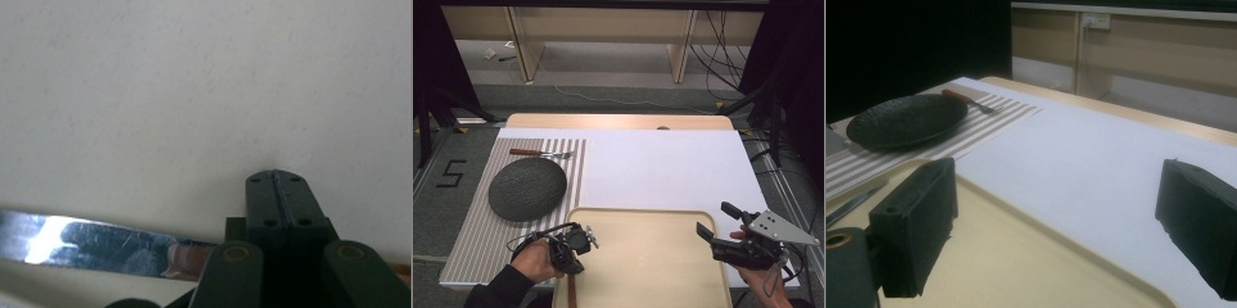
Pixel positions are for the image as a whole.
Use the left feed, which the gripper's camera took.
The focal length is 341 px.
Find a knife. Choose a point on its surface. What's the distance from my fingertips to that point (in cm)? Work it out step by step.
Where the fingertips would meet: at (274, 197), depth ≈ 11.4 cm
Knife: at (72, 243), depth ≈ 11.5 cm
Forward = object depth - fingertip depth = 11.5 - 11.4 = 0.1 cm
Right of the fingertips ≈ -6.8 cm
Down from the fingertips ≈ 1.6 cm
Distance = √(forward² + right² + down²) = √(0.1² + (-6.8)² + 1.6²) = 7.0 cm
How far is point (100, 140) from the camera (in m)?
0.112
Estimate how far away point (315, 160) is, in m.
0.120
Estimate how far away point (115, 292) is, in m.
0.106
